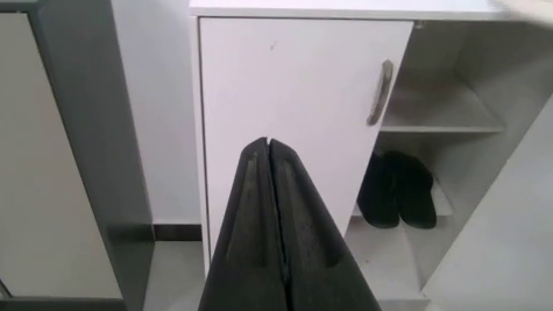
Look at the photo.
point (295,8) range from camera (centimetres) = 47.6
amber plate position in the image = No amber plate visible
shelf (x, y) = (444,105)
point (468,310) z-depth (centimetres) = 88.9
